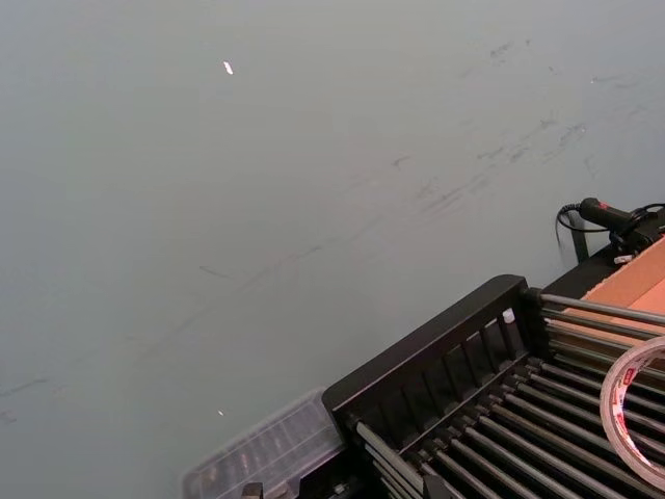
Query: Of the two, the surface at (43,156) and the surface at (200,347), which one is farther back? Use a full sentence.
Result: Of the surface at (43,156) and the surface at (200,347), the more distant from the viewpoint is the surface at (200,347).
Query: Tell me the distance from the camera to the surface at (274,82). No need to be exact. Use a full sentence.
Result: The z-distance from the camera to the surface at (274,82) is 36 cm.
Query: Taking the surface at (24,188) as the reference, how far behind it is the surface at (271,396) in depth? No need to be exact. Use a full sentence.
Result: The extra depth of the surface at (271,396) over the surface at (24,188) is 14 cm.
